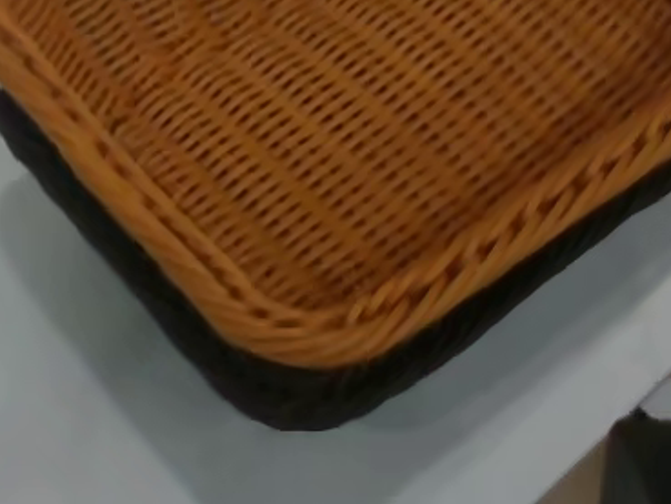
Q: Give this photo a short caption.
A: Corner of a brown woven basket
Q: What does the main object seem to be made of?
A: It seems to be made of woven wicker or a wicker-like plastic.
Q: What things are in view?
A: A brown woven basket with a black one or a black lower part beneath it, a pale flat surface, and a dark object at the bottom right corner.
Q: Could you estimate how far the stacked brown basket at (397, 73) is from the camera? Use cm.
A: 49.6 centimetres
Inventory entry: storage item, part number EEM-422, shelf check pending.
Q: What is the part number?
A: The part number is EEM-422.
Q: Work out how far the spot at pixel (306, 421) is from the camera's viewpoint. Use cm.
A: 35.7 centimetres
